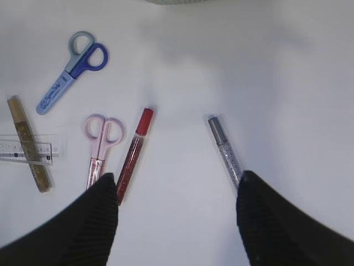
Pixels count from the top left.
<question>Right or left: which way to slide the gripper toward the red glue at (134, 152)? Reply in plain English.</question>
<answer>Left, judging by the image.</answer>
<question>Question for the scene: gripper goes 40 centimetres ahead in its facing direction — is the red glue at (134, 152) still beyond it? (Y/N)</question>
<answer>N</answer>
